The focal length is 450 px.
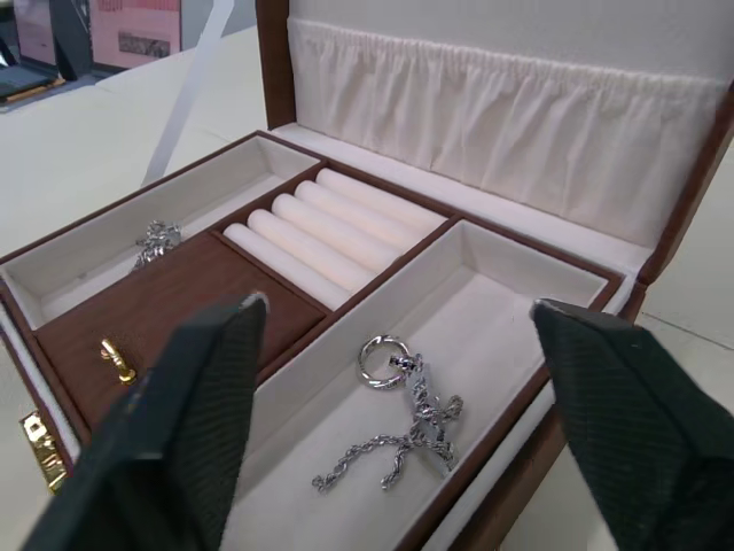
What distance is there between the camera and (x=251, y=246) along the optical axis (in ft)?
0.630

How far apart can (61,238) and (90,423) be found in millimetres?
128

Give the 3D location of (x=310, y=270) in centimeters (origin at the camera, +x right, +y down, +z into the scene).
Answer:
(-2.2, -0.1, 17.7)

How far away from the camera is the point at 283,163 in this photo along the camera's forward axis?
0.884 feet

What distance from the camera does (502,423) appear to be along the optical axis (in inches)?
4.87

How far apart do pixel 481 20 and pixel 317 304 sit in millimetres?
134

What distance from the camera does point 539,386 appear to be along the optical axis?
130 mm

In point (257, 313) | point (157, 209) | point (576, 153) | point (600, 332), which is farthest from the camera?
point (157, 209)

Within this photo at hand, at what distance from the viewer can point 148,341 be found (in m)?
0.153

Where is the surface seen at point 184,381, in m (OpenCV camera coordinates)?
(-0.025, 0.015, 0.063)

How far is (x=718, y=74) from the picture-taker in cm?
13.4

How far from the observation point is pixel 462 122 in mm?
204

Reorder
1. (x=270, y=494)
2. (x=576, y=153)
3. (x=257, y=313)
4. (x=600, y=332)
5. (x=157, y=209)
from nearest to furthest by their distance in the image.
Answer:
(x=600, y=332)
(x=257, y=313)
(x=270, y=494)
(x=576, y=153)
(x=157, y=209)

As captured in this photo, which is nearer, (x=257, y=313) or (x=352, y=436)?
(x=257, y=313)

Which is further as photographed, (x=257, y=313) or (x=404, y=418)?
(x=404, y=418)

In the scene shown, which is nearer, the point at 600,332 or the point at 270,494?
the point at 600,332

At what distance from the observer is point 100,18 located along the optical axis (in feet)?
3.095

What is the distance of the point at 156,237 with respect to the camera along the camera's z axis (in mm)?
243

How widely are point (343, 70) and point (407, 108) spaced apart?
1.92 inches

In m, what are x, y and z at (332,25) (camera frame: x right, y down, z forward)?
(-0.018, -0.135, 0.241)

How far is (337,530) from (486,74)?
0.597 feet

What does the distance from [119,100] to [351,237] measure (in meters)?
0.479

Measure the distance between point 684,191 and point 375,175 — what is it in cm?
13.3
